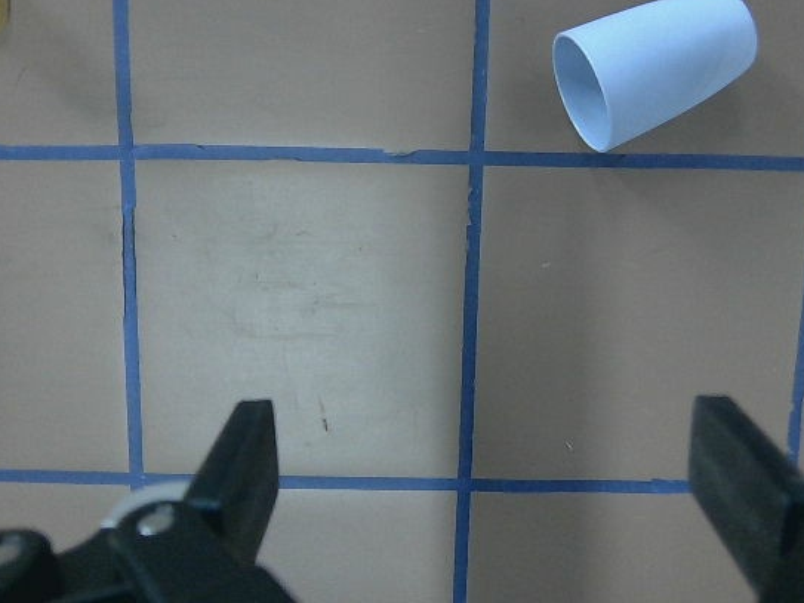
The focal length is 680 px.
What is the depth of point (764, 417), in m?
0.495
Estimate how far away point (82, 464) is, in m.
0.463
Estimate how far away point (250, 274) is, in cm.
45.7
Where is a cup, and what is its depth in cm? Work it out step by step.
Pixel: (632, 68)
Opposite edges: (561, 99), (756, 30)
Size in the image = √((756 − 561)² + (99 − 30)²) = 207 px
Real size ≈ 12.3 cm
Distance from the camera = focal length × real size / size in the image = 680 × 12.3 / 207 = 40.4 cm
